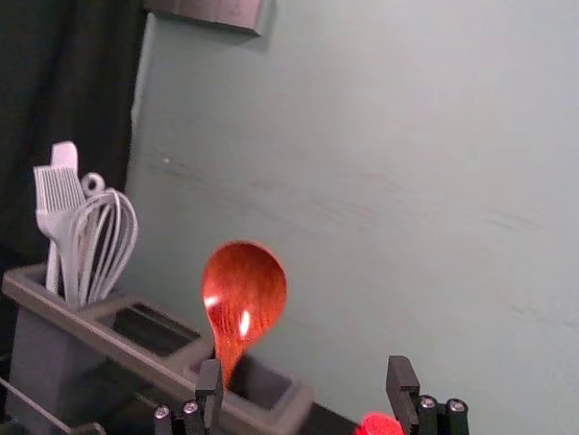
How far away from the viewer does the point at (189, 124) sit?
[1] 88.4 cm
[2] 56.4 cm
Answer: 1
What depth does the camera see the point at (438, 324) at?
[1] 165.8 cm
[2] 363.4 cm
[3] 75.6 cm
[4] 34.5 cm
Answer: 3
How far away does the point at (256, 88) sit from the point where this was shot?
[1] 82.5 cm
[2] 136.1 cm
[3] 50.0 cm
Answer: 1
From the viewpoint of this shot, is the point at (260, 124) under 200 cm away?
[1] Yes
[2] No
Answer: 1
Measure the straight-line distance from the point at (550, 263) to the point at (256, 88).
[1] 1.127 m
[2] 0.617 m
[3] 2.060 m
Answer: 2
